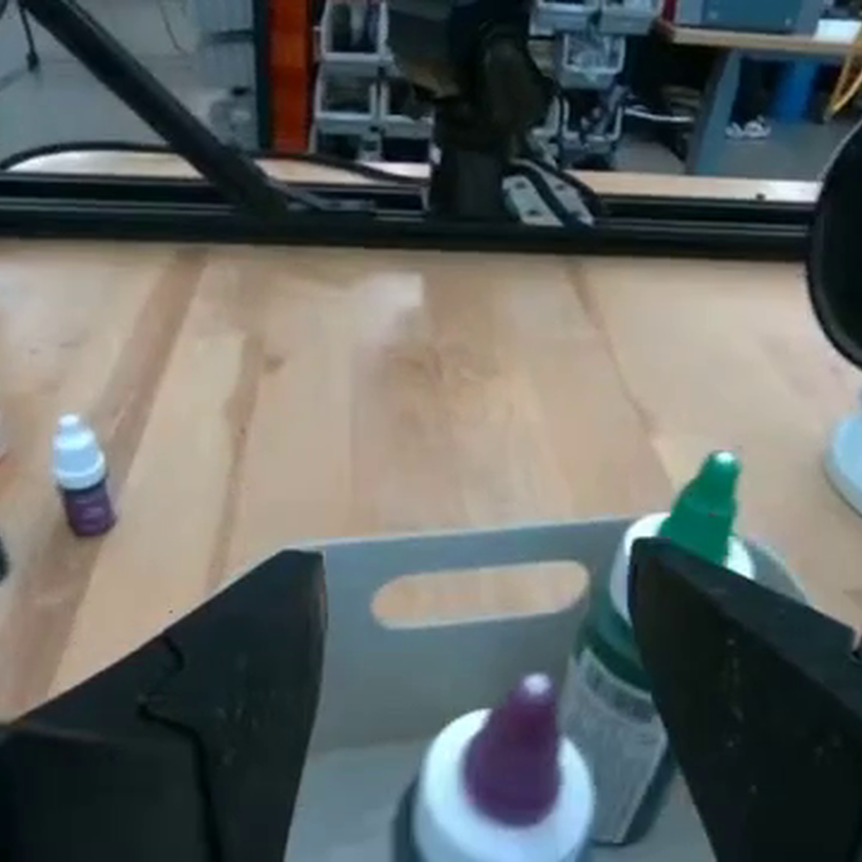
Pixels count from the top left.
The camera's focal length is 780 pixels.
Question: The gripper is over the white cap at (75, 444) and must go to the green-tipped bottle at (611, 726). Which way across the image should it move, right or left?
1) left
2) right
Answer: 2) right

Question: To keep the white cap at (75, 444) from colliding with the green-tipped bottle at (611, 726), which sideways direction in the image should it not be moved, left or right?
1) left
2) right
Answer: 2) right

